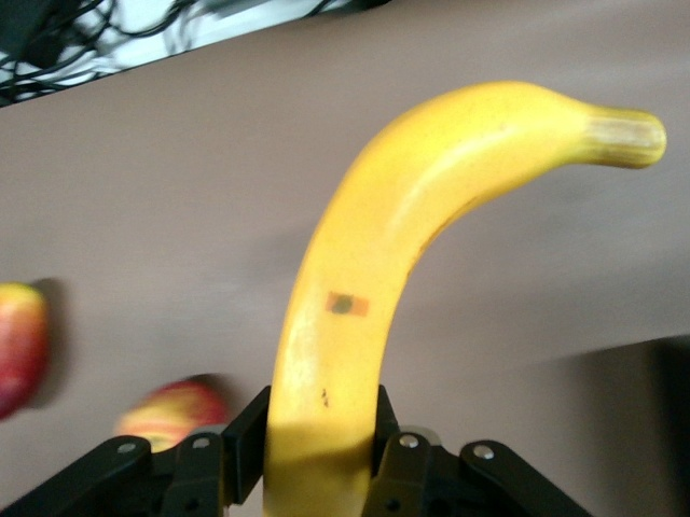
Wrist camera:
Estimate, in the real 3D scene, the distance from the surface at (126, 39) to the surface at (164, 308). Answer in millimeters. 245 mm.
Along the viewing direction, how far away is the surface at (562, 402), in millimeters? 327 mm.
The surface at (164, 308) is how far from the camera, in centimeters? 36.8 cm.
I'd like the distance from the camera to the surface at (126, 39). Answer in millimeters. 373 mm.
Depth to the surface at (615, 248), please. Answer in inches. 12.6 in.
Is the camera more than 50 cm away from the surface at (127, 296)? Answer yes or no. No.
